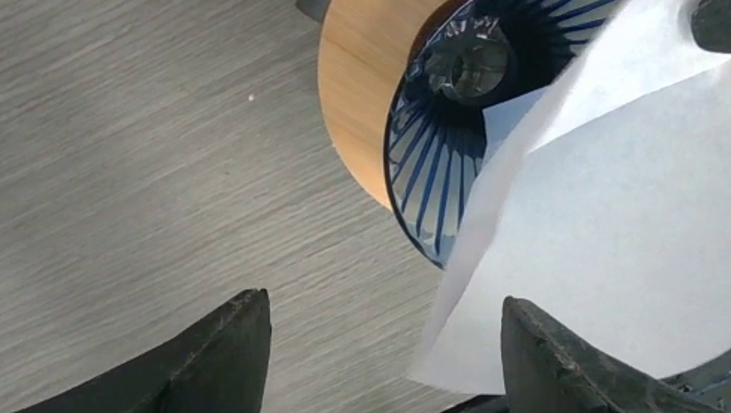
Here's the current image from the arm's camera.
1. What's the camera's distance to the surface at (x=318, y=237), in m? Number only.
0.342
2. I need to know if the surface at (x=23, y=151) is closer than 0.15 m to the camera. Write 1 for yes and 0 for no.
0
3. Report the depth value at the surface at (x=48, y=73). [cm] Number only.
30.2
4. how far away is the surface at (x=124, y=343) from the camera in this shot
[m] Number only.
0.354
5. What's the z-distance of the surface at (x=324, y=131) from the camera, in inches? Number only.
12.7
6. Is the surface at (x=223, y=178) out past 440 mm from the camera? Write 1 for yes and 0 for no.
0
